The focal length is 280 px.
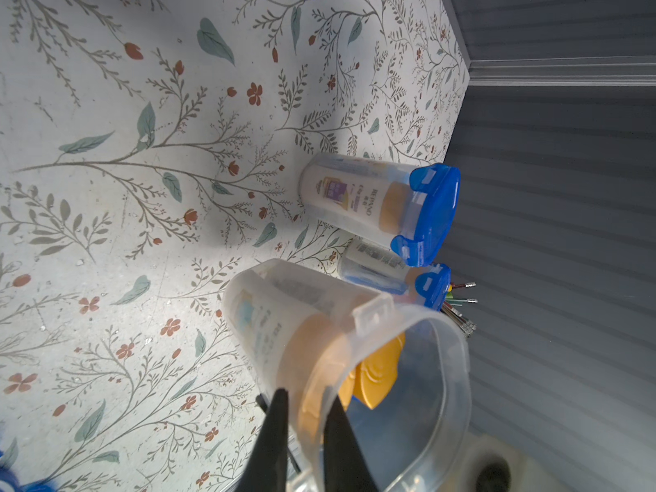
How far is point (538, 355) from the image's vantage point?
688 mm

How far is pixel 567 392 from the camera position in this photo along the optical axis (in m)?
0.664

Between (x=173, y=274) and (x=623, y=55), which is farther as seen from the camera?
(x=623, y=55)

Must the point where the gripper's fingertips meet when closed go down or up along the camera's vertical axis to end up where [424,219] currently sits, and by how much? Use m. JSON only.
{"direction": "up", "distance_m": 0.070}

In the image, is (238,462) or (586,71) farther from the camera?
(586,71)

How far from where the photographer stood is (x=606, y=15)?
0.478 m

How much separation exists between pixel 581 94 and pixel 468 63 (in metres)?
0.229

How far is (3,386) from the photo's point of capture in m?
0.146

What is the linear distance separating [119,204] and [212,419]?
0.839ft

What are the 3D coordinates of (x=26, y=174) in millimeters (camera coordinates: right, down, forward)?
(-158, -35, 129)

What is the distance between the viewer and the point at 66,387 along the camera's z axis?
17.4 cm

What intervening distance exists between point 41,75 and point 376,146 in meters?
0.370

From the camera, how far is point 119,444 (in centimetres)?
22.0

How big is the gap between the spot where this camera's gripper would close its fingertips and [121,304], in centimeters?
17.0

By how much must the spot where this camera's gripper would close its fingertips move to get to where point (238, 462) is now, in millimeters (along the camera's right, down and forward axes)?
(-120, 238, 286)

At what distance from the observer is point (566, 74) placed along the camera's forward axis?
0.620 meters

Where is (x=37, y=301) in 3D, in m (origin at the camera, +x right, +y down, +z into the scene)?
(-0.174, 0.031, 0.148)

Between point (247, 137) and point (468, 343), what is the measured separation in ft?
2.499

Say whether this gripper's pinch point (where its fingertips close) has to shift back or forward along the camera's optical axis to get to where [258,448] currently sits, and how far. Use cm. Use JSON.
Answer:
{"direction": "back", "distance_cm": 2.7}

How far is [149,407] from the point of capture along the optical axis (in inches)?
9.19

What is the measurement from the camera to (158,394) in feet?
0.779

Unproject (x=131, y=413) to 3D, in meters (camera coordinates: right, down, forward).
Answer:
(-0.169, 0.135, 0.221)

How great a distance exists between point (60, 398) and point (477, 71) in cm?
89.6

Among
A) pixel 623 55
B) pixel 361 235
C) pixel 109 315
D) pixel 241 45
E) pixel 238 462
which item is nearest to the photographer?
pixel 109 315

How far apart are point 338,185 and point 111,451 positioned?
29.8cm

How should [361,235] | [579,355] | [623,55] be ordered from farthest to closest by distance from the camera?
[579,355], [623,55], [361,235]

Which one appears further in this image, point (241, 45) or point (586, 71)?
point (586, 71)
